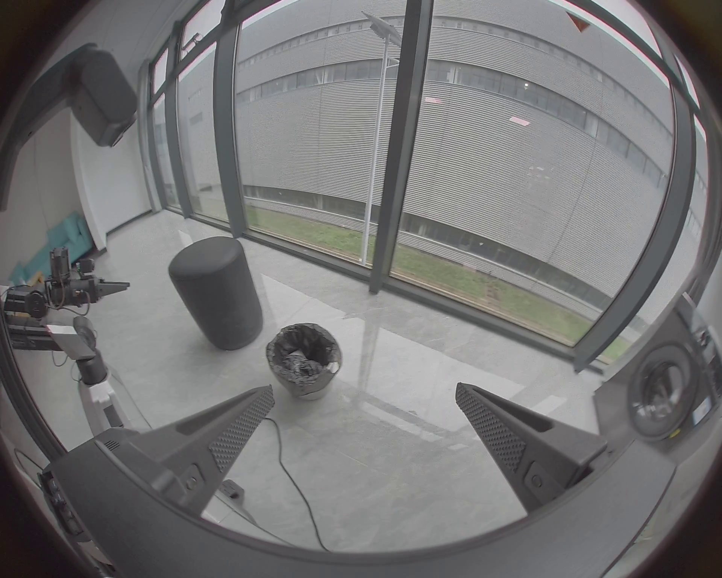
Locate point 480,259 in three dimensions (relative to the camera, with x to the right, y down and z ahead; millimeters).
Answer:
(583, -146, 856)

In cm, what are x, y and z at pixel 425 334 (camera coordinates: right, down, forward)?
(32.3, 22.4, 92.9)

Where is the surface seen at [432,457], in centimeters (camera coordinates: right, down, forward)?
(24.6, 57.1, 51.7)

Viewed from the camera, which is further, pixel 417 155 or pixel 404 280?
pixel 404 280

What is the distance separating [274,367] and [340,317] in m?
0.493

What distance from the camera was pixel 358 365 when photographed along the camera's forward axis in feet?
2.603

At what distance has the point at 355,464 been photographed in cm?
49.9

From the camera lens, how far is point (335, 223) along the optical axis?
1.137m

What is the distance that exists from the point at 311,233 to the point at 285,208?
0.880ft

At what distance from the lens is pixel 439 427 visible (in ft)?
1.932

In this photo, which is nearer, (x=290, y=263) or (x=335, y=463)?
(x=335, y=463)

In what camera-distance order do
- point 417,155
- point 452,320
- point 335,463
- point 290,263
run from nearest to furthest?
point 335,463 → point 417,155 → point 452,320 → point 290,263

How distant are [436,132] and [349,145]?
423 mm

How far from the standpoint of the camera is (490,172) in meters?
0.633

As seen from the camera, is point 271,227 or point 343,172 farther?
point 271,227

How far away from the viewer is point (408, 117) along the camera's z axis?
610 millimetres

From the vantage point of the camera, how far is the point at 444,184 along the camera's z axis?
75.1 cm

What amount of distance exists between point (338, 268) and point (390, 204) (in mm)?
568

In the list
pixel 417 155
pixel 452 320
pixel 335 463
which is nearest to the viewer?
pixel 335 463

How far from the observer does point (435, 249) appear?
94.0cm

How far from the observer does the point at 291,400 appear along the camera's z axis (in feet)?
2.134

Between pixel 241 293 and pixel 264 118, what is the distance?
1172 millimetres

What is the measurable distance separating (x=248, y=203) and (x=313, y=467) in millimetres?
1778
